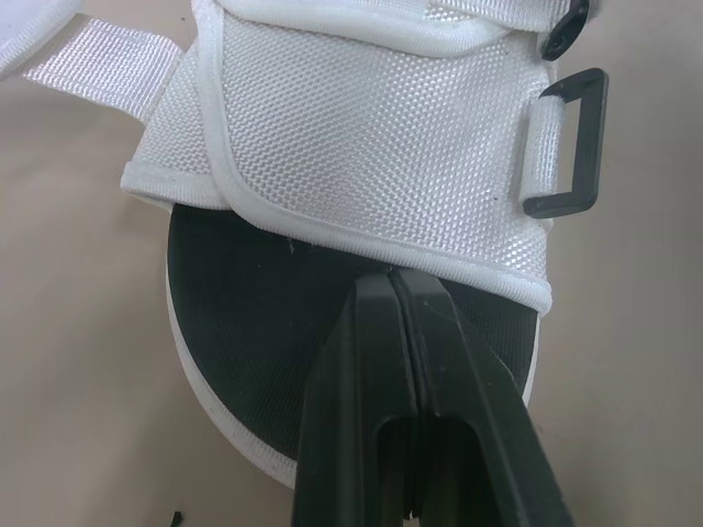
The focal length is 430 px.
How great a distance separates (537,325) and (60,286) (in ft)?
0.453

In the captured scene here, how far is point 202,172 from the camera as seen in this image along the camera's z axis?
10.8 centimetres

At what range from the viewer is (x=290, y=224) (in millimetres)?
96

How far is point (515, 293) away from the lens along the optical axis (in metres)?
0.100

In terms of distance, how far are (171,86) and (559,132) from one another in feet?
0.332

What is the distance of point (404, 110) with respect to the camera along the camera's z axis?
10.2 cm

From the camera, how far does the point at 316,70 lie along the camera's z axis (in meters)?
0.102

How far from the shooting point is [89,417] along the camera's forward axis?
0.116 metres

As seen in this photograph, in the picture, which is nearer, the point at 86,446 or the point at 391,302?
the point at 391,302

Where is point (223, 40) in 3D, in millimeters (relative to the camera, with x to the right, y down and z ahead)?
(-33, -58, 110)

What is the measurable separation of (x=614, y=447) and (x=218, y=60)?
5.43 inches

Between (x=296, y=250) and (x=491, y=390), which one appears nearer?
(x=491, y=390)

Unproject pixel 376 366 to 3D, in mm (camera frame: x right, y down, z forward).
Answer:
(3, 14, 61)

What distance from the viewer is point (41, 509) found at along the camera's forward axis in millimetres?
103

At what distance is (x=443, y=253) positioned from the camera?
0.095 m

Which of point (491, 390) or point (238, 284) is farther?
point (238, 284)

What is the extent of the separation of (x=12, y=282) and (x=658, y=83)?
0.262m

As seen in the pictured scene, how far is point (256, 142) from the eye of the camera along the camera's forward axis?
0.337 feet

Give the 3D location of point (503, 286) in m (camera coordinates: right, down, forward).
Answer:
(0.034, 0.005, 0.098)

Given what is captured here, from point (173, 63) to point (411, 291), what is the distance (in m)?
0.103

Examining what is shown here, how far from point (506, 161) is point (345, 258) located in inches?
1.92
